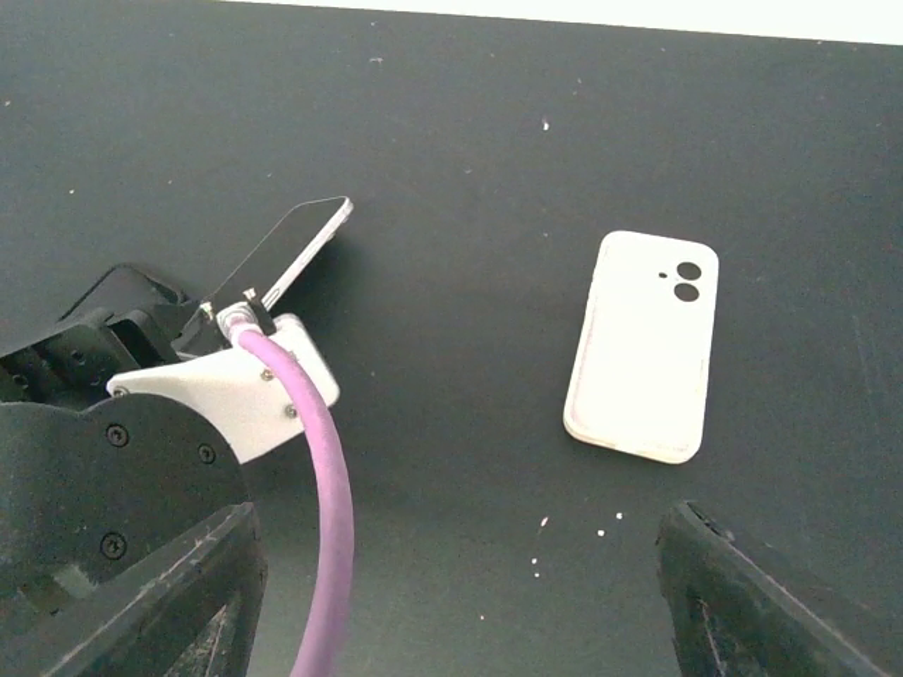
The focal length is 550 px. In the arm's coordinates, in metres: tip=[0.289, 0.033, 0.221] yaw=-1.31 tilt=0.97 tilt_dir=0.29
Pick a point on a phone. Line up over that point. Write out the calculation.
Phone: pixel (638, 388)
Spot straight below the gripper: (484, 613)
Error right in the picture ≈ 0.095 m
Error up in the picture ≈ 0.120 m
Picture right, in the arm's axes = (cos(yaw), sin(yaw)) = (cos(-1.31), sin(-1.31)) = (0.258, -0.966)
Picture up, in the arm's axes = (-sin(yaw), cos(yaw)) = (0.966, 0.258)
Move = error right · picture right + error up · picture up = 0.095 · (0.258, -0.966) + 0.120 · (0.966, 0.258) = (0.140, -0.061) m
Target = tip + move = (0.289, 0.033) + (0.140, -0.061) = (0.429, -0.028) m
Length of the move = √(0.140² + (-0.061)²) = 0.153 m
Already lined up (within 0.02 m)? 0.153 ≥ 0.02, so no
